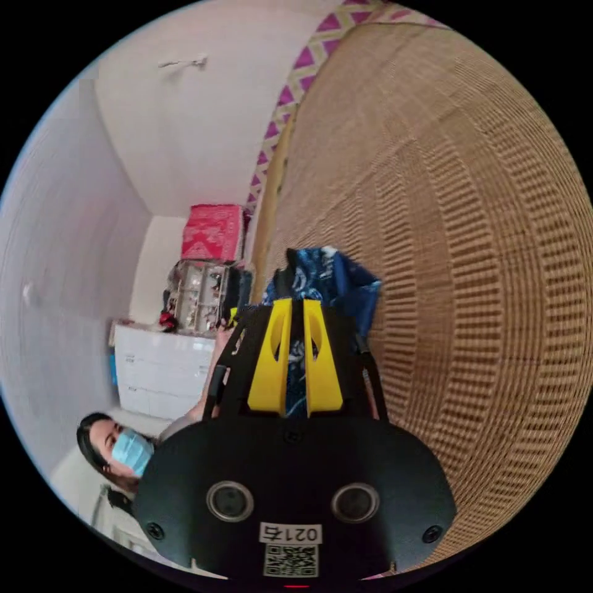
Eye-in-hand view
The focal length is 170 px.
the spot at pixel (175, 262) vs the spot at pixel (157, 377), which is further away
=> The spot at pixel (175, 262).
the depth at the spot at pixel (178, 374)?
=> 2.85 metres.
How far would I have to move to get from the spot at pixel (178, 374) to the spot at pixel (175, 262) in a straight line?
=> 2.55 metres.
